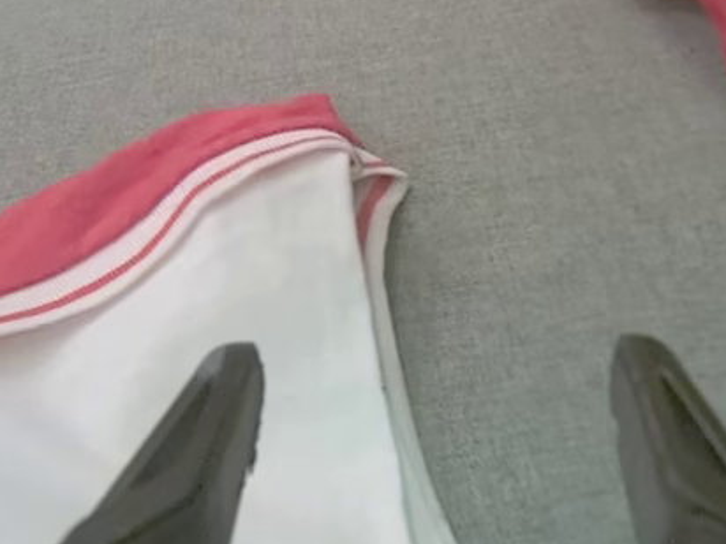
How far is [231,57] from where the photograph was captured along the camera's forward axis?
0.879 ft

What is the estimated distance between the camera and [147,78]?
0.268 metres

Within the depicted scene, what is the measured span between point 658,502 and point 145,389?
0.367 feet

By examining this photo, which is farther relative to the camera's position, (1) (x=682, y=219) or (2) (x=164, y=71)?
(2) (x=164, y=71)

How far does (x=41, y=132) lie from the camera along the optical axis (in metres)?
0.258

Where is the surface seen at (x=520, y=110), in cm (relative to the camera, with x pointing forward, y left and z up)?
(22.6, -4.1, 4.2)

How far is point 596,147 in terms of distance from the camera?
0.212 m

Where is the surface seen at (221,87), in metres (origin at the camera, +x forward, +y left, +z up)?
(0.256, 0.041, 0.053)

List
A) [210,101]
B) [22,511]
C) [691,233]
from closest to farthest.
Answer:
[22,511] < [691,233] < [210,101]

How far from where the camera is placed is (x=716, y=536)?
76 millimetres

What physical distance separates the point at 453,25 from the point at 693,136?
0.273 feet

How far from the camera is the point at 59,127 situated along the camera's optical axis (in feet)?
0.851

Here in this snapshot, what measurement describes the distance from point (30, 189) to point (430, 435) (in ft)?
0.447

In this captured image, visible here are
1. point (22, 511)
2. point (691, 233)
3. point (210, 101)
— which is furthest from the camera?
point (210, 101)

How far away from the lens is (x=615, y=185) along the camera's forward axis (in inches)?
7.97

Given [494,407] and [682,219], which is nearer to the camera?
[494,407]

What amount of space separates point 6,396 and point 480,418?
0.305ft

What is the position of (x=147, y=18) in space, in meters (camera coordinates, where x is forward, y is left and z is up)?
(0.296, 0.071, 0.084)

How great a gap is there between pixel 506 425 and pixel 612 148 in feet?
0.265

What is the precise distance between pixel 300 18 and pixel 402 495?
6.82 inches

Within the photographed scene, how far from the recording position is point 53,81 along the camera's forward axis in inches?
10.91

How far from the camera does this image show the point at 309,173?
19.1cm

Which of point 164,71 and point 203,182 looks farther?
point 164,71
